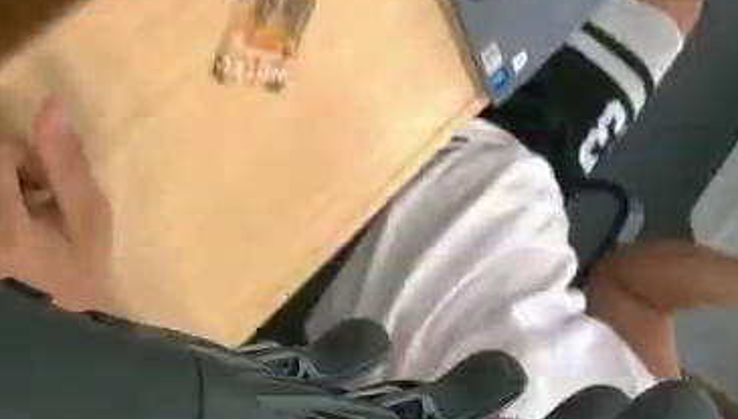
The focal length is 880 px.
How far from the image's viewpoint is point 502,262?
33.07 inches

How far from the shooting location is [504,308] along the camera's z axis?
82.0cm

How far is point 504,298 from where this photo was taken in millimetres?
825

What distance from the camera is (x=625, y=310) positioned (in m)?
1.12

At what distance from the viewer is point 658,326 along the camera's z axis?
3.653ft

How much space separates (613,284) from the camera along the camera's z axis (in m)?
1.14

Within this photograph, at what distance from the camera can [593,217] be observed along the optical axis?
47.28 inches

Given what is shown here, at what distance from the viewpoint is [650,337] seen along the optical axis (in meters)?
1.11

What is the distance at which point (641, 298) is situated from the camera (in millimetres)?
1116
